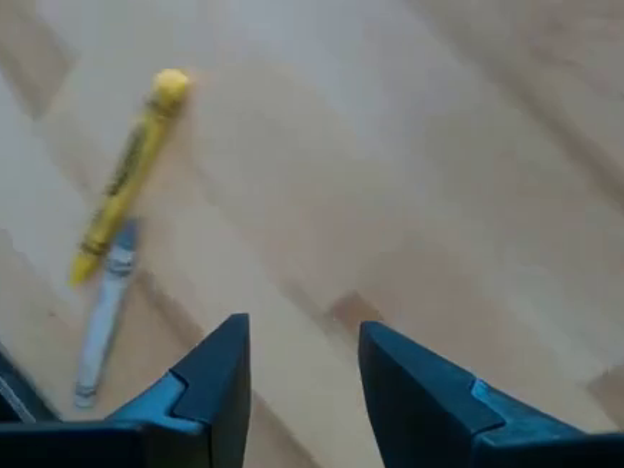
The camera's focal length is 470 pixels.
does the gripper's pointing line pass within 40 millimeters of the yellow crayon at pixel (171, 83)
no
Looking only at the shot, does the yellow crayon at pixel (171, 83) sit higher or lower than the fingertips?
higher
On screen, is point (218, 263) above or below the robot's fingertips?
above
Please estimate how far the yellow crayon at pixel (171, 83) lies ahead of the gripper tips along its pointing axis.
2.6 inches
